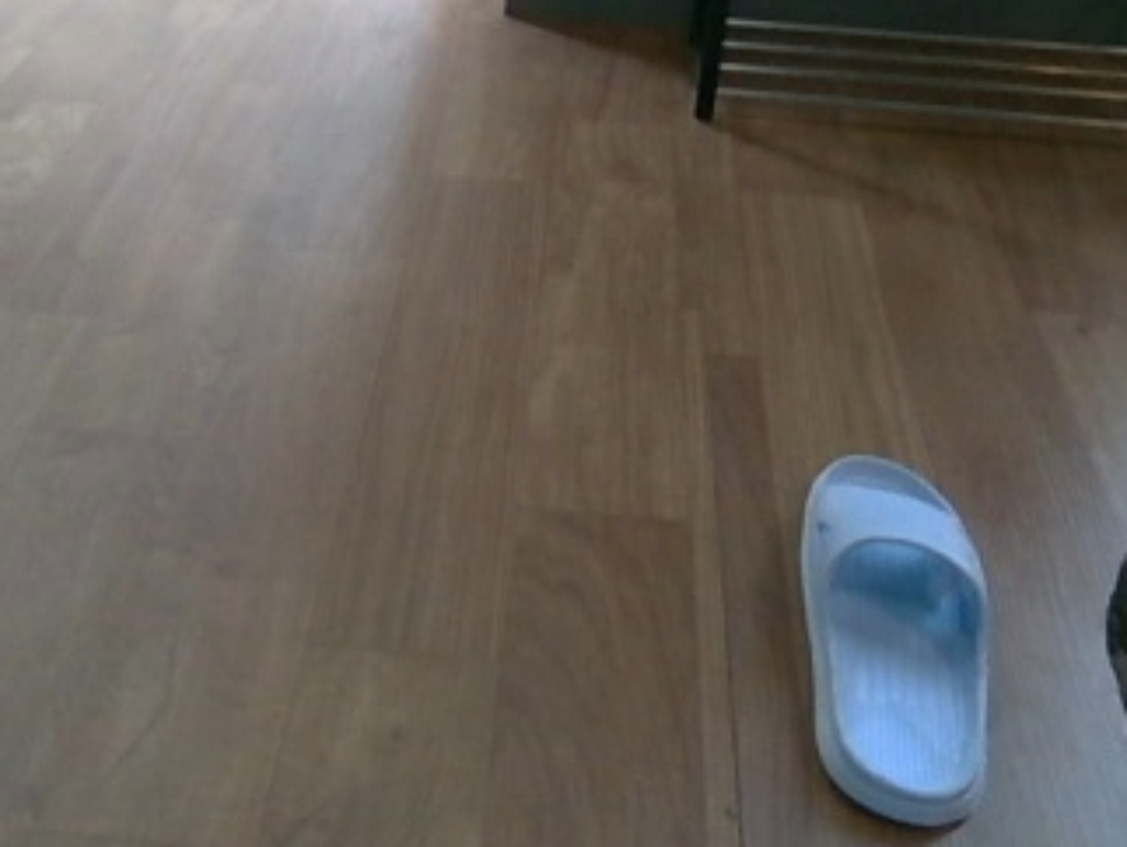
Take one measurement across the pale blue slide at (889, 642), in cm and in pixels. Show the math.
True size ~ 8.5 cm
Opposite edges: (810, 642), (988, 642)
Size in pixels = 988 - 810 = 178 px
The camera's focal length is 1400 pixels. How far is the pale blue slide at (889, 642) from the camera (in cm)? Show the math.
Depth = focal length * true size / size in pixels = 1400 * 8.5 / 178 = 66.9 cm
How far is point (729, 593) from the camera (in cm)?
75.6
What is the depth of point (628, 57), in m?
1.34
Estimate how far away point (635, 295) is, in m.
0.99
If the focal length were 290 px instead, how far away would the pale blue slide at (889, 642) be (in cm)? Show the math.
Depth = focal length * true size / size in pixels = 290 * 8.5 / 178 = 13.8 cm
